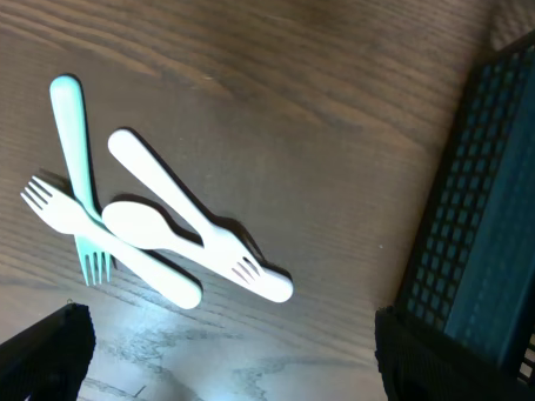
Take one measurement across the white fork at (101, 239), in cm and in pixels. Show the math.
Actual size ≈ 16.1 cm
Endpoints: (24, 188), (197, 303)
Apparent size = sqrt((197 - 24)^2 + (303 - 188)^2) = 208 px
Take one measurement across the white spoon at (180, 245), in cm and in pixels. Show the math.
Actual size ≈ 16.0 cm
Endpoints: (104, 207), (287, 299)
Apparent size = sqrt((287 - 104)^2 + (299 - 207)^2) = 205 px
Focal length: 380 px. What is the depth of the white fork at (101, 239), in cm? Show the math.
Depth = focal length * actual size / apparent size = 380 * 16.1 / 208 = 29.4 cm
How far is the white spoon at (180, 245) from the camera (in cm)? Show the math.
Depth = focal length * actual size / apparent size = 380 * 16.0 / 205 = 29.7 cm
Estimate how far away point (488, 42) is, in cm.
30.4
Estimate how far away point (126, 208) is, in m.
0.29
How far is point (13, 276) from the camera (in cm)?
30.3
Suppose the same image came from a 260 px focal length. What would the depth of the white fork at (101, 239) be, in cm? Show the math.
Depth = focal length * actual size / apparent size = 260 * 16.1 / 208 = 20.1 cm
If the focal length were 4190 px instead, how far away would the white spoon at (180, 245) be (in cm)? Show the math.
Depth = focal length * actual size / apparent size = 4190 * 16.0 / 205 = 327.0 cm
